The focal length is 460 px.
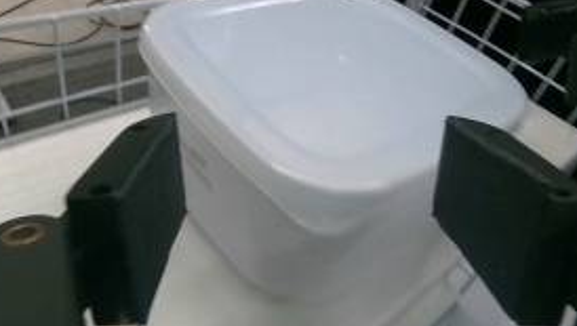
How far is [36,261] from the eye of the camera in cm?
6.2

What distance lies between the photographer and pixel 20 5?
1.739 meters

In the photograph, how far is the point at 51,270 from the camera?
0.200 ft

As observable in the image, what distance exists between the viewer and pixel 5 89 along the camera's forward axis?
1.425 metres

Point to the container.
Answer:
[329, 106]

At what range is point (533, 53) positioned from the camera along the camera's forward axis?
0.646ft

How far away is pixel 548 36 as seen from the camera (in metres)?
0.194

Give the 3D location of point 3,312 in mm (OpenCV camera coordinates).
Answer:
(-34, 18, 54)

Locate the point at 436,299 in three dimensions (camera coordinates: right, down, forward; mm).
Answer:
(128, 119, 398)

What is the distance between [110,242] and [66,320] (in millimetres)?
24

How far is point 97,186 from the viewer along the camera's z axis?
3.03 inches

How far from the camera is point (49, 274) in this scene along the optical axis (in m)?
0.060
